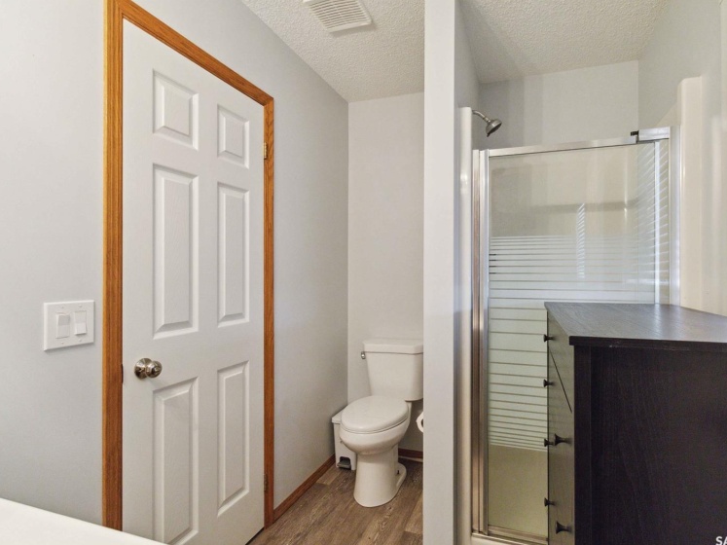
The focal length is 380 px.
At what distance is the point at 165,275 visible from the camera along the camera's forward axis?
4.48 ft

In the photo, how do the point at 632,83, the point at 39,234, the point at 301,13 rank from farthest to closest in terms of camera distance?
1. the point at 632,83
2. the point at 301,13
3. the point at 39,234

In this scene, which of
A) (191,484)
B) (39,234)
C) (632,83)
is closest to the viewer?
(39,234)

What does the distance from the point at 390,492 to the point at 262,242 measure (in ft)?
4.87

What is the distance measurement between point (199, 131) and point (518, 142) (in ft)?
6.08

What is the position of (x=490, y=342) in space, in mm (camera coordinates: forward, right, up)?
(1685, 579, -314)

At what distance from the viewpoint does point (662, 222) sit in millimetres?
1460

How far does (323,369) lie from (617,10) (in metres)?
2.38

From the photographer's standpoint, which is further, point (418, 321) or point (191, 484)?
point (418, 321)

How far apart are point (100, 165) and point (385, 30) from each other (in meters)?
1.43

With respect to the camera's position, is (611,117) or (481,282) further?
(611,117)

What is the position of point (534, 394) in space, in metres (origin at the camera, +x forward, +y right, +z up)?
(1.65, 0.77, -0.55)

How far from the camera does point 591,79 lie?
7.20 ft

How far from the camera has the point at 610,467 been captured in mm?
678

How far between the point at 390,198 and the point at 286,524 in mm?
1962

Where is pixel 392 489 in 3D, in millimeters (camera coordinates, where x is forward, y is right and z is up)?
(2064, 163, -1182)

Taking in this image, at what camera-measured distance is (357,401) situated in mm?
2241

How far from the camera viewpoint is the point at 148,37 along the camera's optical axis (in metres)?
1.29

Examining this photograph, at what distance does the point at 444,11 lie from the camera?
1571 millimetres

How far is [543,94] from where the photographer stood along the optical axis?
2300 millimetres

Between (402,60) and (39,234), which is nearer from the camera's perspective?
(39,234)

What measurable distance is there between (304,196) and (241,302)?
2.51ft

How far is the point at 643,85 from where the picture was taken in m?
1.99
